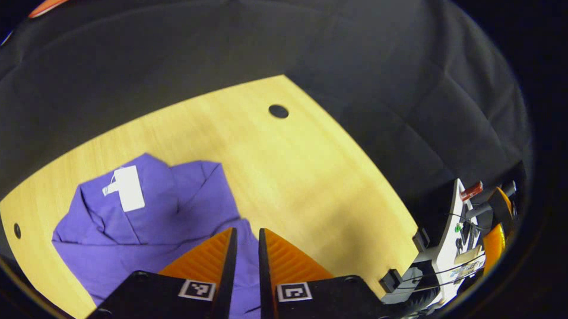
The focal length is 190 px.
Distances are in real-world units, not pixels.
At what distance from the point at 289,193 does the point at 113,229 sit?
382 millimetres

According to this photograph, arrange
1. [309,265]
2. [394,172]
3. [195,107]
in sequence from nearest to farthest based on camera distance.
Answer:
[309,265]
[195,107]
[394,172]

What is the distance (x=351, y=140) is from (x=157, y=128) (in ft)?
1.83

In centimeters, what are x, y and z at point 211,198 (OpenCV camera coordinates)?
(-14.0, 9.0, 34.6)

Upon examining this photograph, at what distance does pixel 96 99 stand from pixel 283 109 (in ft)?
1.61

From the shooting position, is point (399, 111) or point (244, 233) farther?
point (399, 111)

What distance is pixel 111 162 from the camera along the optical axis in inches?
11.55

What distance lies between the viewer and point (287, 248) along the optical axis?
0.12 m

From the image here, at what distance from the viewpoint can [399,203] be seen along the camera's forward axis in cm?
51.6

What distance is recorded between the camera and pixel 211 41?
0.977 ft

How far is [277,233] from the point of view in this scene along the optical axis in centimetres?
35.2

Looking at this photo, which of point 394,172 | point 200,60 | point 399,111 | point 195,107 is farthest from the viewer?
point 394,172

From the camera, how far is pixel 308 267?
0.303 feet

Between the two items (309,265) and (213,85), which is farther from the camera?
(213,85)

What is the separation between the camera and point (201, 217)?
1.044ft

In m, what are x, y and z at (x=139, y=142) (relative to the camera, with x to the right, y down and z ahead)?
(-0.330, -0.045, 0.345)

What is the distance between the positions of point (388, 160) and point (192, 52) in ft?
2.83

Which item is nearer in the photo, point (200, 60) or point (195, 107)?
point (200, 60)

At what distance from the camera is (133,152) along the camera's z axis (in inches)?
12.89

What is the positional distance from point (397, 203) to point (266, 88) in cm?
59.3

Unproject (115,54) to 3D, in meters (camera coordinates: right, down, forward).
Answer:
(-0.268, -0.207, 0.172)

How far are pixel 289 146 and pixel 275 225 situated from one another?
226 mm

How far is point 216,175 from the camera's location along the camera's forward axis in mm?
364
